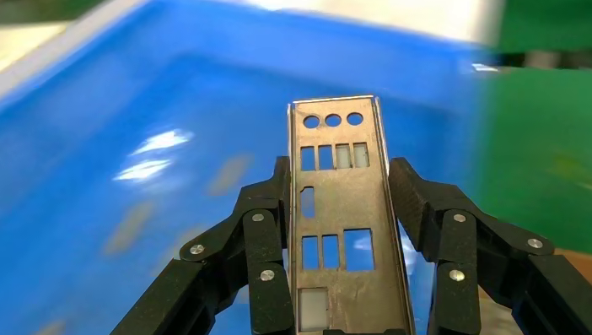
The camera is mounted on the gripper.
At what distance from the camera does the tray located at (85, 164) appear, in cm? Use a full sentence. Along the camera's viewing axis, the tray located at (85, 164) is 34.2 cm out.
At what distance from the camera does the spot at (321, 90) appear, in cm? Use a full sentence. Along the camera's viewing axis, the spot at (321, 90) is 38.9 cm out.
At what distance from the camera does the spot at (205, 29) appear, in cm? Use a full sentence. Along the camera's viewing axis, the spot at (205, 29) is 41.1 cm out.
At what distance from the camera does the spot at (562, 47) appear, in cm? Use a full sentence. Along the camera's viewing axis, the spot at (562, 47) is 114.7 cm out.
